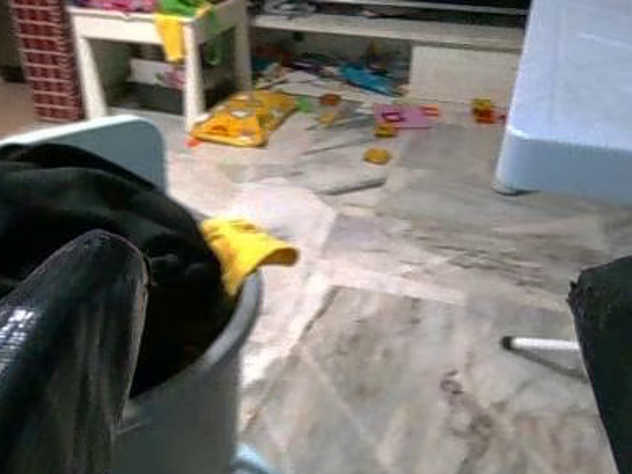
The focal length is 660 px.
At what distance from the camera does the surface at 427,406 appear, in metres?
1.151 m
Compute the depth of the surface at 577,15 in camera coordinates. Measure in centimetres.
76.9 cm
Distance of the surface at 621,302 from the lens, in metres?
0.086 m
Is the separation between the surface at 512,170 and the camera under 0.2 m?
no
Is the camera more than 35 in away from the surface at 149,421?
no
